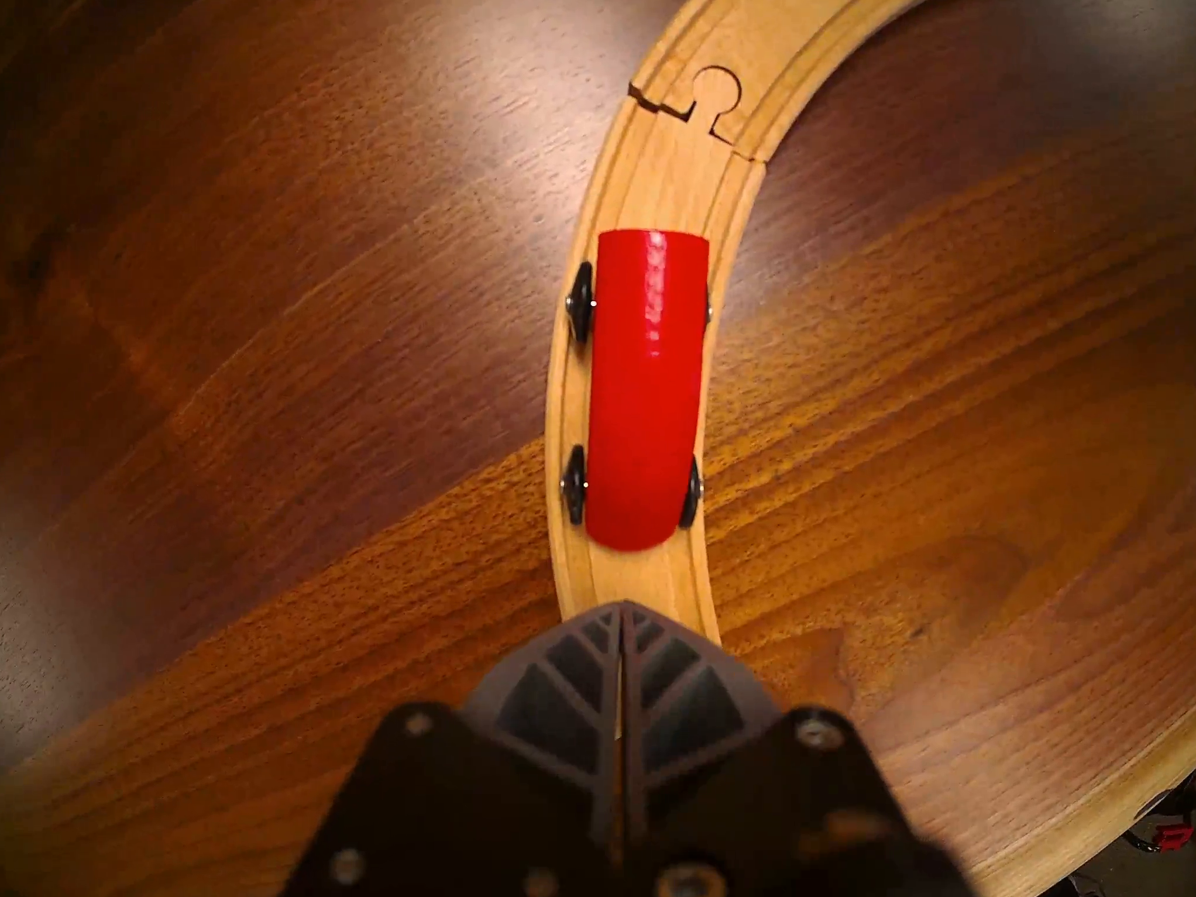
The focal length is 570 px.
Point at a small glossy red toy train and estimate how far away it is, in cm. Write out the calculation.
Position in the image: (641, 309)
Opposite edges: (631, 551), (640, 229)
Apparent span = √((640 - 631)² + (551 - 229)²) = 322 px
Actual span ≈ 6.6 cm
Depth = focal length × actual span / apparent span = 570 × 6.6 / 322 = 11.7 cm
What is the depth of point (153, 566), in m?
0.151
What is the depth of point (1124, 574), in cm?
17.0
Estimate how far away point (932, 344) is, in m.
0.156
